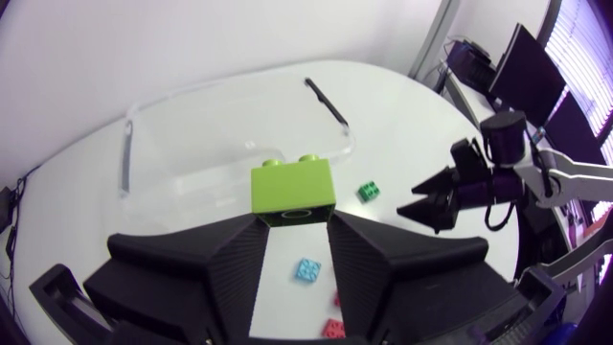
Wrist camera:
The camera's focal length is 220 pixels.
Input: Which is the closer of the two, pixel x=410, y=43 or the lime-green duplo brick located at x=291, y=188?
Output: the lime-green duplo brick located at x=291, y=188
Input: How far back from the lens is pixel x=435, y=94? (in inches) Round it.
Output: ~30 inches
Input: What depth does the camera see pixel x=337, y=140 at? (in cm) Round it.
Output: ~28 centimeters
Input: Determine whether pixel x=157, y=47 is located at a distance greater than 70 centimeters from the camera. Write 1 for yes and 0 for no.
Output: 0
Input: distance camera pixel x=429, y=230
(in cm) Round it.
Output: ~38 centimeters
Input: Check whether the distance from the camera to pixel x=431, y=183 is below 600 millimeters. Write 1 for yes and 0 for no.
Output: 1
